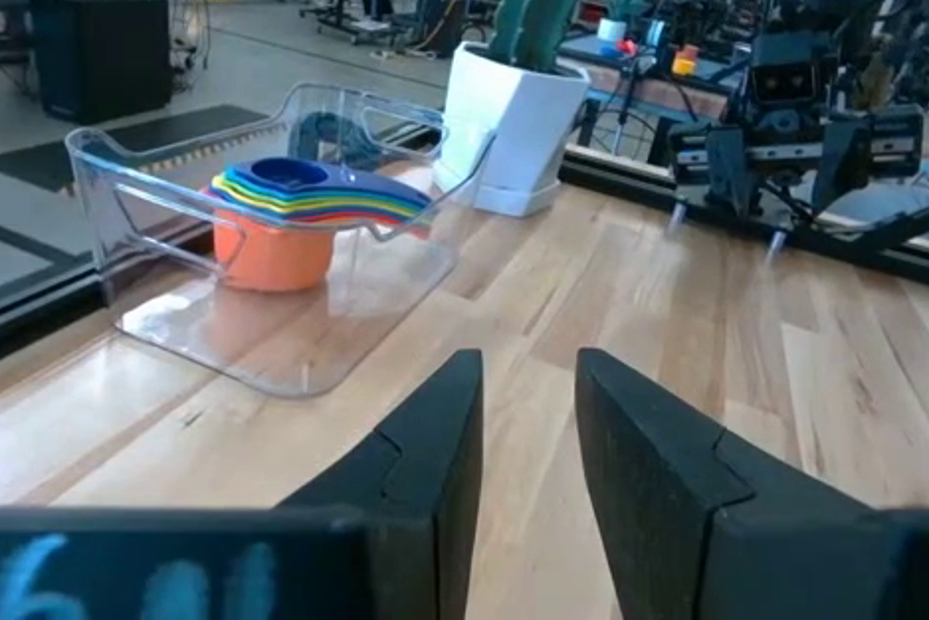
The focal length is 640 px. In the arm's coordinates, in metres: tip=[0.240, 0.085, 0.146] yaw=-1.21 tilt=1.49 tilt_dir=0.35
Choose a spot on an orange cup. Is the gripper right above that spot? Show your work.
Orange cup: pixel (282, 262)
Spot straight below the gripper: below the picture
Error right in the picture ≈ -0.121 m
Error up in the picture ≈ 0.286 m
Picture right, in the arm's axes = (cos(yaw), sin(yaw)) = (cos(-1.21), sin(-1.21)) = (0.353, -0.936)
Picture up, in the arm's axes = (-sin(yaw), cos(yaw)) = (0.936, 0.353)
Move = error right · picture right + error up · picture up = -0.121 · (0.353, -0.936) + 0.286 · (0.936, 0.353) = (0.225, 0.214) m
New position = tip + move = (0.240, 0.085) + (0.225, 0.214) = (0.465, 0.299) m
Distance to move = √(0.225² + 0.214²) = 0.311 m
Lined up (within 0.02 m)? 0.311 ≥ 0.02, so no
